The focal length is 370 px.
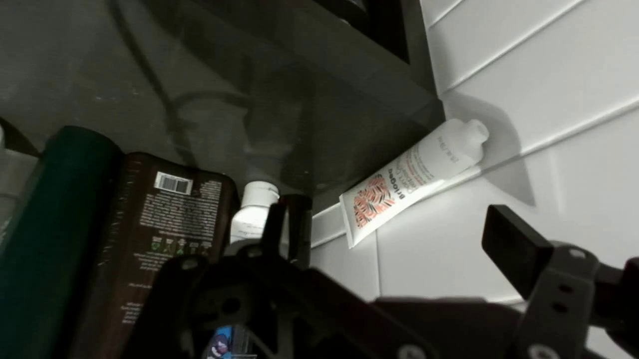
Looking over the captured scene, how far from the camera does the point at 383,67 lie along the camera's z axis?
228 mm

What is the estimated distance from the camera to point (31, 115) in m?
0.23

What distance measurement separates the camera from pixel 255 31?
0.565 feet

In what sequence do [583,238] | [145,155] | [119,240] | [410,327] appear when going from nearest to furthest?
[410,327] < [583,238] < [119,240] < [145,155]

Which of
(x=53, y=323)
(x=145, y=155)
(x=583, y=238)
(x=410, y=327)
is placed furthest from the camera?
(x=145, y=155)

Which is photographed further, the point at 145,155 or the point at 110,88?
the point at 145,155

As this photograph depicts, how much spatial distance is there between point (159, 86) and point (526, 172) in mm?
202

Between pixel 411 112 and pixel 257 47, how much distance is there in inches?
4.00

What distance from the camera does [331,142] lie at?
0.24 m

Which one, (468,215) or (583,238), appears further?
(468,215)

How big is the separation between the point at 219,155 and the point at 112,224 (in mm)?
80

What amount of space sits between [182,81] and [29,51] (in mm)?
73

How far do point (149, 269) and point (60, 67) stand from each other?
12.5 centimetres

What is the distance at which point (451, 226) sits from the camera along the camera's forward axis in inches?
8.67

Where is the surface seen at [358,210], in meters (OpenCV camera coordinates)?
(0.029, 0.023, 0.271)

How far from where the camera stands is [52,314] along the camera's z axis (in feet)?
0.62

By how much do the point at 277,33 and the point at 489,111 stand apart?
13.6 centimetres

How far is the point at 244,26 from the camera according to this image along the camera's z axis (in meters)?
0.17

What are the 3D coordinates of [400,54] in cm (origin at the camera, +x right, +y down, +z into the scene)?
(5.9, -9.3, 27.0)

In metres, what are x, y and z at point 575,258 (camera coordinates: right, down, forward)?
(0.079, 0.024, 0.113)

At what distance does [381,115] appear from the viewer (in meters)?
0.22

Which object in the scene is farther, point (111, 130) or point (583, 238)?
point (111, 130)

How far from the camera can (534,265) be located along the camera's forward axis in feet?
0.41
